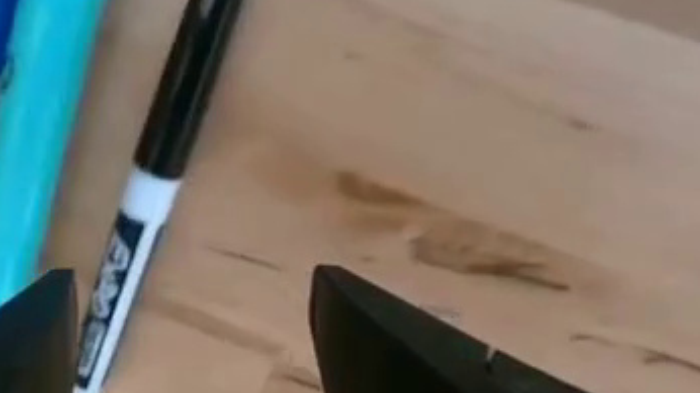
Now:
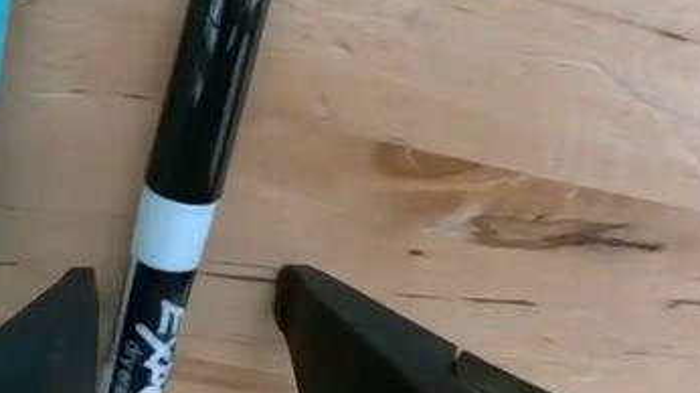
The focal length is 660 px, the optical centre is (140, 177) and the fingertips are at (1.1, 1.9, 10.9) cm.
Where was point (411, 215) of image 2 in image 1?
[365, 231]
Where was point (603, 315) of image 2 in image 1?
[517, 332]
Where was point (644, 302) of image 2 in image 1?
[552, 330]
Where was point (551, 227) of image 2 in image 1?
[475, 257]
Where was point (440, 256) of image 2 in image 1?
[385, 265]
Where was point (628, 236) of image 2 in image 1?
[540, 274]
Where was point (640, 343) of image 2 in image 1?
[548, 361]
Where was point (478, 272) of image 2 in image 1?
[415, 282]
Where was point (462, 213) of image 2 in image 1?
[403, 235]
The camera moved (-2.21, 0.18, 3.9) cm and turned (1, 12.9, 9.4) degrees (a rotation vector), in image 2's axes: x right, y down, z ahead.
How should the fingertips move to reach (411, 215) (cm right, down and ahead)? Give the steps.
Same point in image 1: (365, 231)
Lens distortion: small
With the camera's turn undone = (365, 231) rotated by (-1, -12.9, -9.4) degrees = (216, 216)
Parallax in x = 216 - 411 = -195 px
Pixels from centre = 216 - 140 = 76 px
Depth = (focal length · move right - pixels from centre · move ahead) / parallax = (660 · (-2.21) - 76 · 3.9) / (-195) = (-1458.6 - 296.4) / (-195) = -1755 / (-195) = 9.0 cm
Right of the camera = (x - centre x) · depth / focal length = (411 - 140) · 9.0 / 660 = 3.7 cm
Down from the camera = (y - centre y) · depth / focal length = (215 - 177) · 9.0 / 660 = 0.5 cm
From the fingertips = (right, down, depth) - fingertips = (3.7, 0.5, 9.0) - (1.1, 1.9, 10.9) = (2.6, -1.4, -1.9) cm
Is that point where the fingertips would close? no
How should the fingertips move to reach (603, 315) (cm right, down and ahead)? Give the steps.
Same point in image 1: (517, 332)
Lens distortion: small
With the camera's turn undone = (517, 332) rotated by (-1, -12.9, -9.4) degrees = (360, 282)
Parallax in x = 360 - 603 = -243 px
Pixels from centre = 360 - 140 = 220 px
Depth = (focal length · move right - pixels from centre · move ahead) / parallax = (660 · (-2.21) - 220 · 3.9) / (-243) = (-1458.6 - 858) / (-243) = -2316.6 / (-243) = 9.5 cm
Right of the camera = (x - centre x) · depth / focal length = (603 - 140) · 9.5 / 660 = 6.7 cm
Down from the camera = (y - centre y) · depth / focal length = (315 - 177) · 9.5 / 660 = 2.0 cm
From the fingertips = (right, down, depth) - fingertips = (6.7, 2.0, 9.5) - (1.1, 1.9, 10.9) = (5.6, 0.1, -1.4) cm
Is that point where the fingertips would close? no
